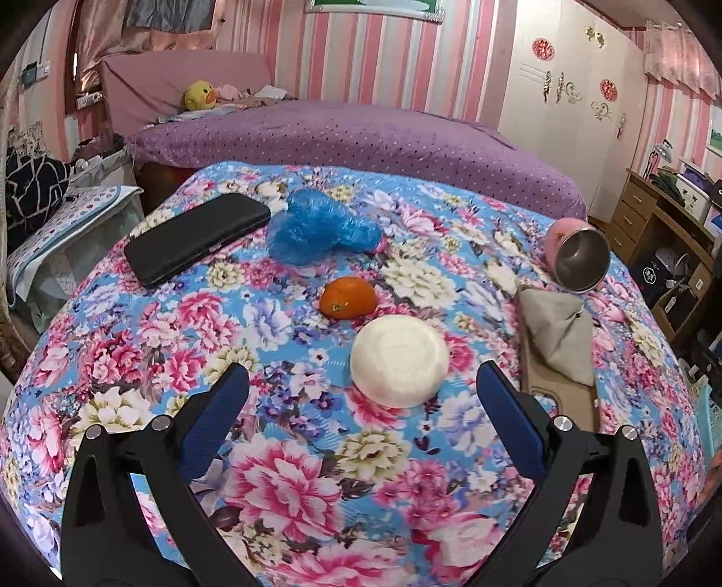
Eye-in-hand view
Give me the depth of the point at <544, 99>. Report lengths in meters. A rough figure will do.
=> 1.5
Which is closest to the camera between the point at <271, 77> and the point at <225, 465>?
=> point at <225, 465>
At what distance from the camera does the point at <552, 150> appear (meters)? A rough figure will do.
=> 1.7
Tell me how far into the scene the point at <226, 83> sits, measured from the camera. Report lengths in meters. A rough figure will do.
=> 1.6
